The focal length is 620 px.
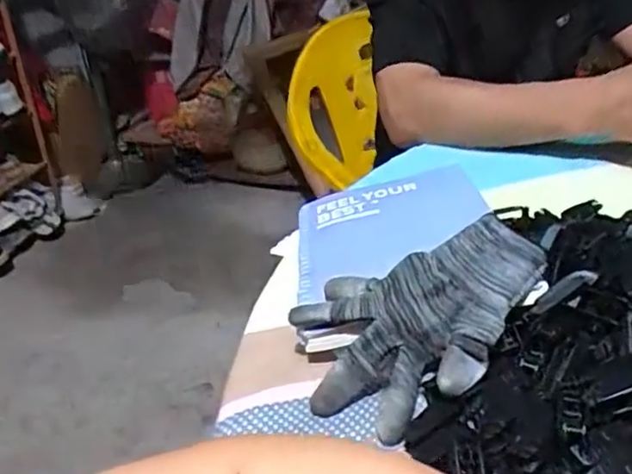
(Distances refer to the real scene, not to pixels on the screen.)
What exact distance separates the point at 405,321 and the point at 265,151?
256.2cm

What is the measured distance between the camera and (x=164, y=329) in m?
2.028

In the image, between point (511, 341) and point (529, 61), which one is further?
point (529, 61)

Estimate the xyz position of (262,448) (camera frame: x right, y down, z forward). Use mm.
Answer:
(-27, 107, 314)

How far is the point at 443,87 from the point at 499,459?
60.0cm

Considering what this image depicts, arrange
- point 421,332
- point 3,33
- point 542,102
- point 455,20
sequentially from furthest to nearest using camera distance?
point 3,33 > point 455,20 > point 542,102 > point 421,332

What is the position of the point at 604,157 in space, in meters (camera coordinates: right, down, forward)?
(0.327, -0.090, 0.707)

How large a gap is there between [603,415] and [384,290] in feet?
0.505

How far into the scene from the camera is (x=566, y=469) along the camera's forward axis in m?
0.331

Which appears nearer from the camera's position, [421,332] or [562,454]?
[562,454]

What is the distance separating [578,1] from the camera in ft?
3.787

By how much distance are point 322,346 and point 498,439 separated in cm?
14.2

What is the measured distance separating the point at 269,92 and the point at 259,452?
8.203 ft

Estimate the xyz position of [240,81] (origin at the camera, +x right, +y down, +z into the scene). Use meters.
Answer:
(-0.329, -0.679, 2.718)

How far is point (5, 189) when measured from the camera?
93.41 inches

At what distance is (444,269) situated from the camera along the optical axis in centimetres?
43.3

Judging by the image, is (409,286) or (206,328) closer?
(409,286)

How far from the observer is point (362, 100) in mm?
1577

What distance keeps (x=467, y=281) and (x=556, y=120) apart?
43.3cm

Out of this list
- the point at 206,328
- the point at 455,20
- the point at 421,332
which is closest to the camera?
the point at 421,332

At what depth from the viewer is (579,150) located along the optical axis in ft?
2.338

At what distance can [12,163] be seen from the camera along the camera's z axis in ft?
8.009

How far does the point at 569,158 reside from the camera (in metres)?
0.717
